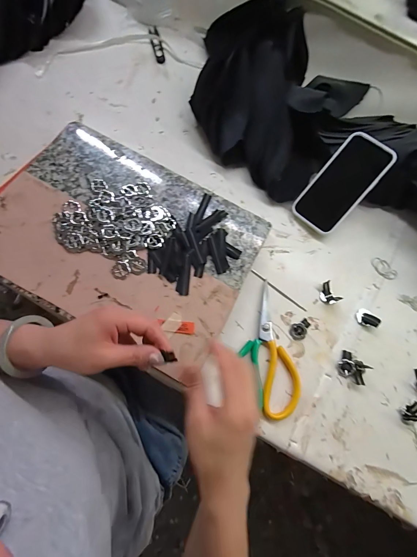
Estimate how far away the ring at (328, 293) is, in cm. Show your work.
Edge pixels: (323, 283), (337, 302)
Physical span parallel to the image plane ≈ 3.8 cm
Span in pixels = √((337 - 323)² + (302 - 283)²) = 24 px
Focal length ≈ 280 px
Depth = focal length × physical span / span in pixels = 280 × 3.8 / 24 = 44.3 cm
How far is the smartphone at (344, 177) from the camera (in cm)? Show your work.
Edge pixels: (378, 141), (307, 225)
Physical span parallel to the image plane ≈ 18.4 cm
Span in pixels = √((378 - 307)² + (225 - 141)²) = 110 px
Depth = focal length × physical span / span in pixels = 280 × 18.4 / 110 = 46.8 cm
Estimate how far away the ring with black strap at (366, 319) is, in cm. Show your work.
Edge pixels: (356, 312), (379, 325)
Physical span parallel to the image plane ≈ 4.2 cm
Span in pixels = √((379 - 356)² + (325 - 312)²) = 26 px
Depth = focal length × physical span / span in pixels = 280 × 4.2 / 26 = 45.2 cm
